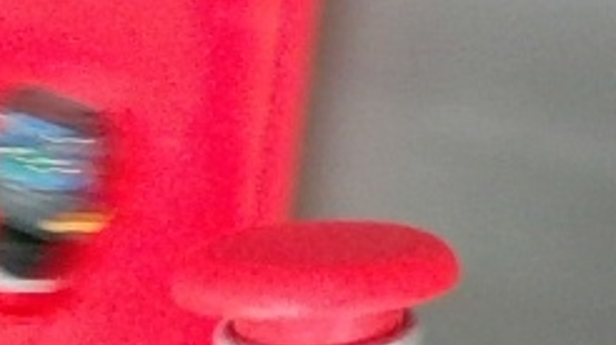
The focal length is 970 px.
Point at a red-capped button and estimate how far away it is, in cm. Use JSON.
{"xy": [301, 286], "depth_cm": 12.5}
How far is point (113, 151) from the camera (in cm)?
34.1
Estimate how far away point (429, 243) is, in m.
0.143
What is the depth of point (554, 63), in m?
0.318
